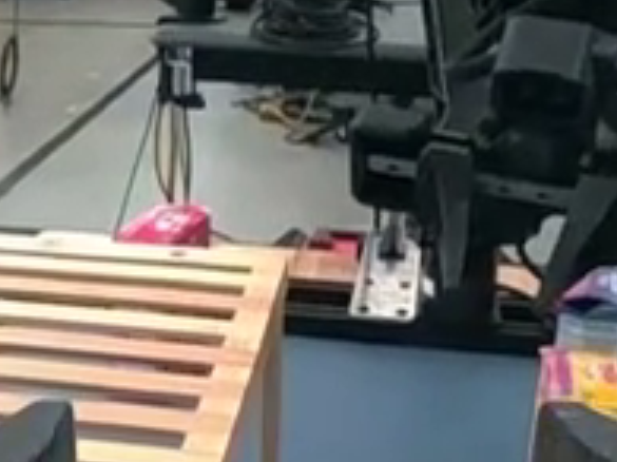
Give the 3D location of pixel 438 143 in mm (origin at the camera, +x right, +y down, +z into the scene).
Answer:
(66, -45, 547)

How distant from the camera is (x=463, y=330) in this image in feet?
2.656

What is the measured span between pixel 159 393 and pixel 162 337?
53mm

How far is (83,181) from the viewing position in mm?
3576

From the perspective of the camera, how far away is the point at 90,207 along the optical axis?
3.360 meters

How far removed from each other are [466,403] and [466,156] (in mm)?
252

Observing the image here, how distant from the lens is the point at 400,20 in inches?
51.18

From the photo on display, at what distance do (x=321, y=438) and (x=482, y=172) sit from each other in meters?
0.227

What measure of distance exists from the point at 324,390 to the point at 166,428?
0.369m

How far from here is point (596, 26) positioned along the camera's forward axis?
21.77 inches

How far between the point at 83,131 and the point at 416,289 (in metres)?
3.433

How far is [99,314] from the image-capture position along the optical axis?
0.465 m

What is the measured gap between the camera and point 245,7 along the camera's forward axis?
52.28 inches

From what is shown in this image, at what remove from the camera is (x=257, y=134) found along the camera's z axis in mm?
3956

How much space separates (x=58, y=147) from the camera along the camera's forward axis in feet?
12.958

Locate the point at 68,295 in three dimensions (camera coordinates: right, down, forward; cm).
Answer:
(-11.7, 3.1, 48.5)

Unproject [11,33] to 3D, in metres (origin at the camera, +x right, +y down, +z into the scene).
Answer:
(-1.610, -1.063, 5.428)

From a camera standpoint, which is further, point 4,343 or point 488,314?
point 488,314

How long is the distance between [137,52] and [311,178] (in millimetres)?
2170
